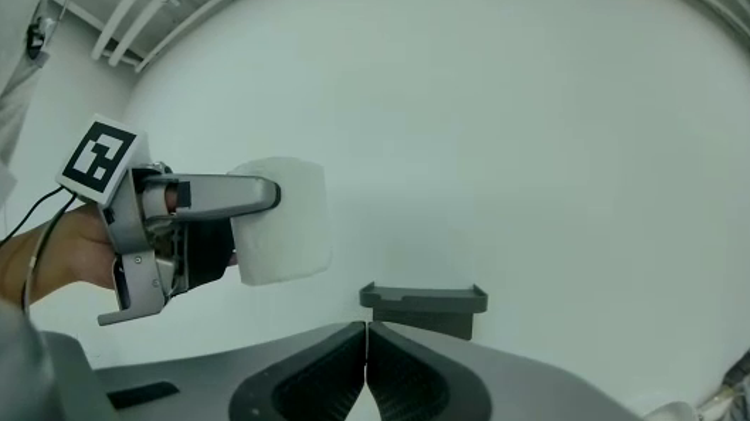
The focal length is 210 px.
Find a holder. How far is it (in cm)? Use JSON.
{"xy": [424, 305], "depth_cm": 24.9}
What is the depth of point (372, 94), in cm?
41.1
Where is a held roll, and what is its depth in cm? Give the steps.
Position in the image: (285, 220)
Edge pixels: (233, 225), (329, 213)
Apparent span = √((329 − 233)² + (225 − 213)²) = 97 px
True span ≈ 8.6 cm
Distance = focal length × true span ÷ apparent span = 210 × 8.6 ÷ 97 = 18.6 cm
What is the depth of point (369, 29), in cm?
45.1
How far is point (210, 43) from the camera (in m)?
0.73
